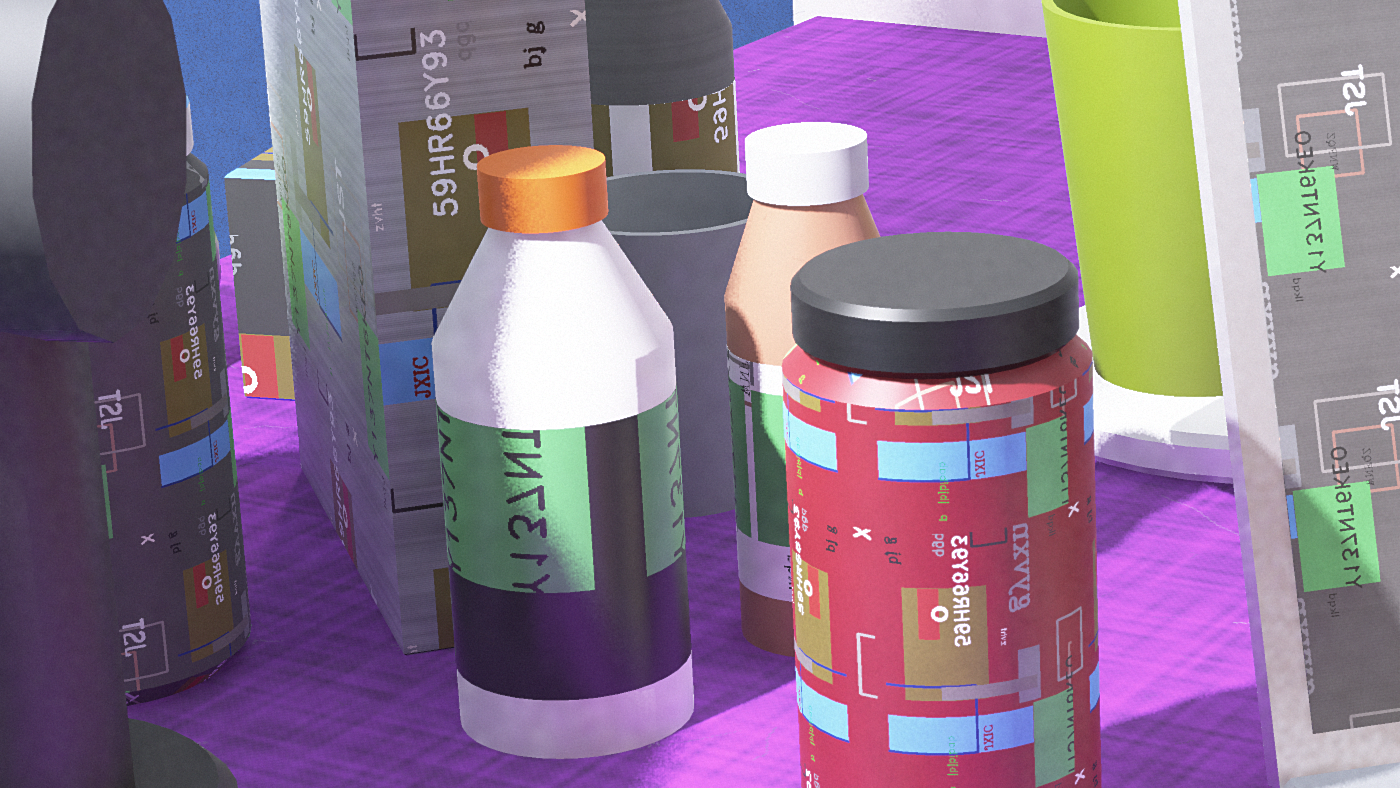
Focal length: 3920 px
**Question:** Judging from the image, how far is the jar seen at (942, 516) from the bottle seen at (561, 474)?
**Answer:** 128mm

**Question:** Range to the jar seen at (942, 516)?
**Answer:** 809mm

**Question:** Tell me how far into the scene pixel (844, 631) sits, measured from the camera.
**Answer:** 827mm

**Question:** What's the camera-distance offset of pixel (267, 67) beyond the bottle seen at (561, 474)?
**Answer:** 189mm

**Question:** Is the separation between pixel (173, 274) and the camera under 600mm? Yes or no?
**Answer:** no

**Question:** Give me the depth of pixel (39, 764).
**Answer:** 807mm

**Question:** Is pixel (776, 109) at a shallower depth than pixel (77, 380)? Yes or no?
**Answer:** no

